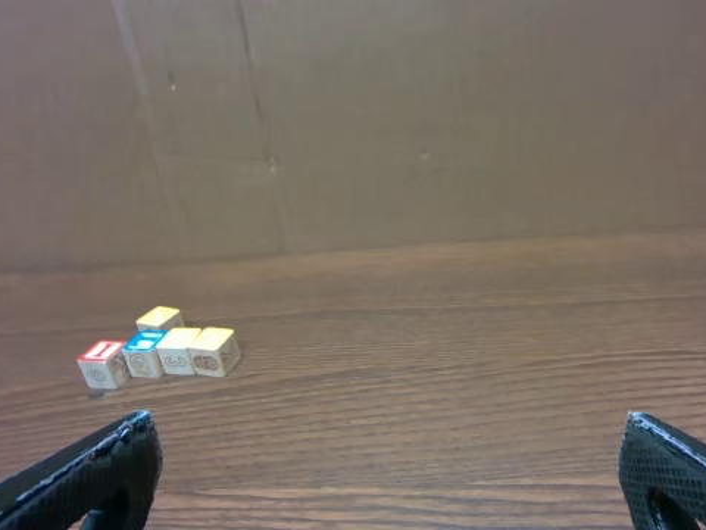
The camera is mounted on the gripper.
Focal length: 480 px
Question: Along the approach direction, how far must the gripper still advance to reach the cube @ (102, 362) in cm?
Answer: 25.9

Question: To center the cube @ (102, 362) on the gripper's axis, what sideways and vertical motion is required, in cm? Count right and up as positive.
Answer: (-24.5, -17.4)

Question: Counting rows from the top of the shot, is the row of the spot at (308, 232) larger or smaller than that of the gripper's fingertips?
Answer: smaller

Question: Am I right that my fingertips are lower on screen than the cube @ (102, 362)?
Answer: yes

